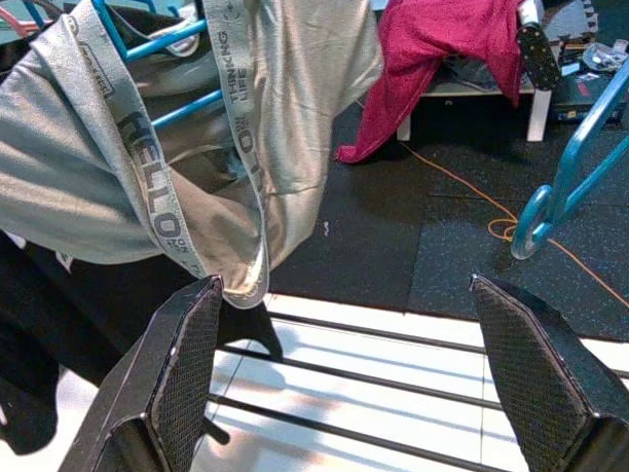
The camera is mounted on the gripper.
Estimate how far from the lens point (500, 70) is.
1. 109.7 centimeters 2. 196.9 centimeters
1.
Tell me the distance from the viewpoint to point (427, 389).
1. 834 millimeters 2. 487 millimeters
1.
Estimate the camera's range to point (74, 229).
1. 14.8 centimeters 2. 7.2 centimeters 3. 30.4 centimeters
3.
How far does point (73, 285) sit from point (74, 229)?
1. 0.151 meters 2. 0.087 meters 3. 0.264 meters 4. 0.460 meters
1.
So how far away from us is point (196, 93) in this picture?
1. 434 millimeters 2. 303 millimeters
2.
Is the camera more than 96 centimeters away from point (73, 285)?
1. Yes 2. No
2.
